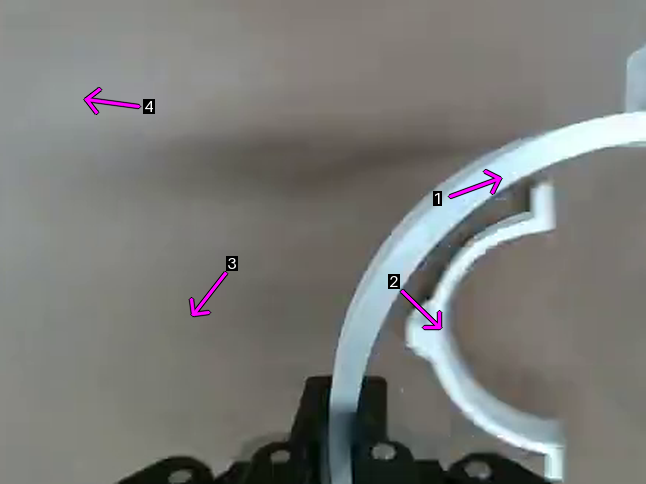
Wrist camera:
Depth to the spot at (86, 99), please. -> 0.343 m.
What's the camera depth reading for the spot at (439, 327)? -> 0.275 m.
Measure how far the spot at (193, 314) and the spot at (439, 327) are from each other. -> 0.150 m.
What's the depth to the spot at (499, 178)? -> 0.124 m.
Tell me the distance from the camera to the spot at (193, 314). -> 0.347 m.
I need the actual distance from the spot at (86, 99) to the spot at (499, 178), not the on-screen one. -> 0.290 m.
